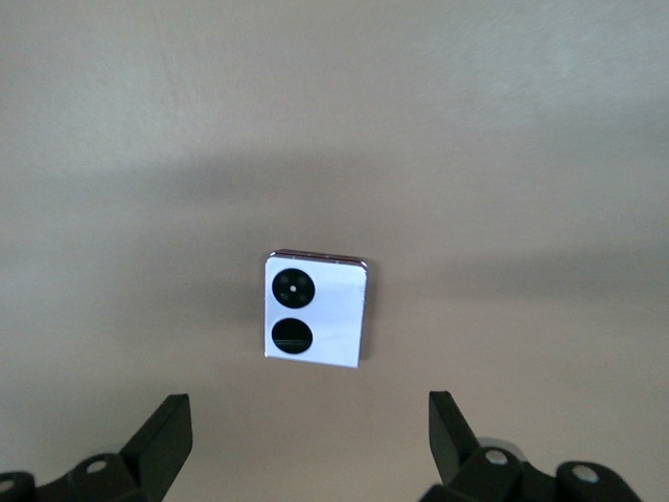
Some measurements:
Measured across, the phone comes to 72mm.
In this image, the depth of the phone is roughly 293mm.
